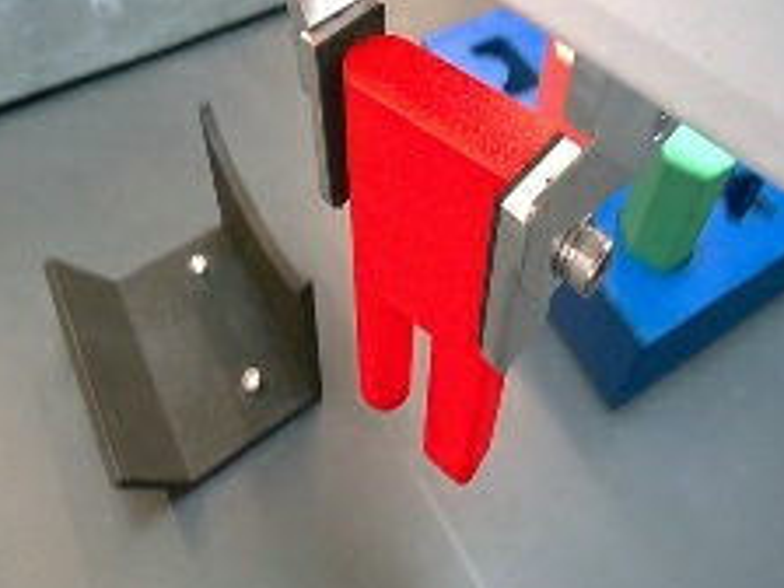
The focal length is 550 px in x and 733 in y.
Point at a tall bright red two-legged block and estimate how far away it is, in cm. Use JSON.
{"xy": [432, 152], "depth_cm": 12.2}
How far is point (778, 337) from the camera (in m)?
0.346
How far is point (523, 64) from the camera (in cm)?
38.6
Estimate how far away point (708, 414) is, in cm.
31.7
